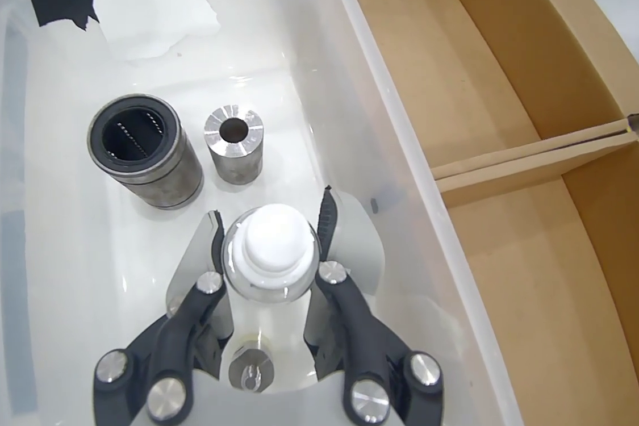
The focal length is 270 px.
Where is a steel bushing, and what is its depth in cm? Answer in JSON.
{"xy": [234, 148], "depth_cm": 17.0}
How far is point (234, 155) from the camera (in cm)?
16.9
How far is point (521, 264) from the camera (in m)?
0.21
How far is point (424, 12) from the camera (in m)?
0.27
